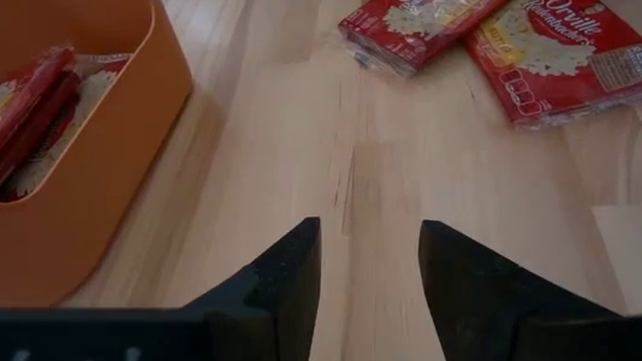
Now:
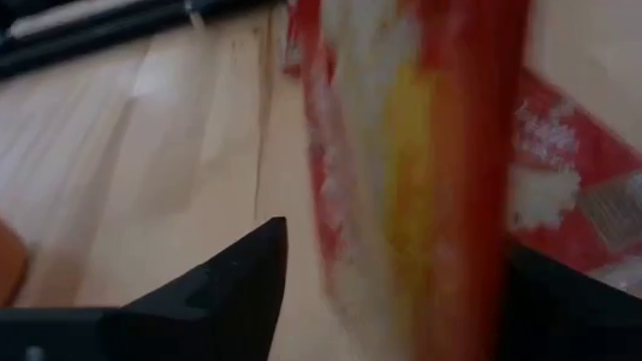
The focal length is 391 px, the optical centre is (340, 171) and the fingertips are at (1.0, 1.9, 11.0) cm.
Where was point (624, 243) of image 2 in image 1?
[615, 87]
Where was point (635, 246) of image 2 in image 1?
[621, 88]
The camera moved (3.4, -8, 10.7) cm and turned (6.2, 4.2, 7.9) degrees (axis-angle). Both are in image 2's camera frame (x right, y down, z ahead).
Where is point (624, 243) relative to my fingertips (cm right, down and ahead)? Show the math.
Same point in image 1: (615, 87)
Lens distortion: small
Without the rotation = (615, 87) rotated by (-6.2, -4.2, -7.9) degrees = (559, 101)
Shift in y = 101 - 243 = -142 px
Pixels from centre = 101 - 171 = -70 px
Depth = (focal length × move down - pixels from centre × move ahead) / shift = (391 × (-8) - (-70) × 10.7) / (-142) = (-3128 - (-749)) / (-142) = -2379 / (-142) = 16.8 cm
Right of the camera ≈ 12.4 cm
Down from the camera ≈ 3.1 cm
From the fingertips = (right, down, depth) - fingertips = (12.4, 3.1, 16.8) - (1.0, 1.9, 11.0) = (11.4, 1.2, 5.8) cm
Between the fingers? no
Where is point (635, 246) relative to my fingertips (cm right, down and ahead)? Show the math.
Same point in image 1: (621, 88)
Lens distortion: small
Without the rotation = (621, 88) rotated by (-6.2, -4.2, -7.9) degrees = (564, 101)
Shift in y = 101 - 246 = -145 px
Pixels from centre = 101 - 171 = -70 px
Depth = (focal length × move down - pixels from centre × move ahead) / shift = (391 × (-8) - (-70) × 10.7) / (-145) = (-3128 - (-749)) / (-145) = -2379 / (-145) = 16.4 cm
Right of the camera = (x - centre x) × depth / focal length = (635 - 340) × 16.4 / 391 = 12.4 cm
Down from the camera = (y - centre y) × depth / focal length = (246 - 171) × 16.4 / 391 = 3.1 cm
From the fingertips = (right, down, depth) - fingertips = (12.4, 3.1, 16.4) - (1.0, 1.9, 11.0) = (11.4, 1.2, 5.4) cm
Between the fingers? no
